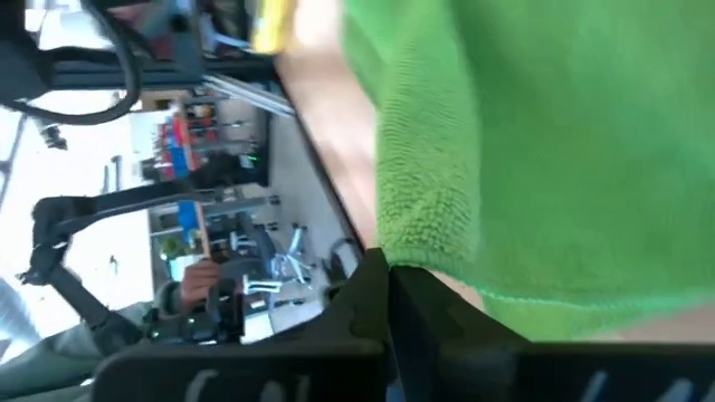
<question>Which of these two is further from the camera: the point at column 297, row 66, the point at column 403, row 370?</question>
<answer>The point at column 297, row 66</answer>
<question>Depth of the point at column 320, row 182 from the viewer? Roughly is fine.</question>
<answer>49 cm</answer>
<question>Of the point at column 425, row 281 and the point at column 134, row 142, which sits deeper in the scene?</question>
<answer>The point at column 134, row 142</answer>
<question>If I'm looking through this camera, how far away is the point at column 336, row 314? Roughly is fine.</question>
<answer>6 cm</answer>
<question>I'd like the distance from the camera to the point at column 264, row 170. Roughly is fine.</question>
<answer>79 cm</answer>
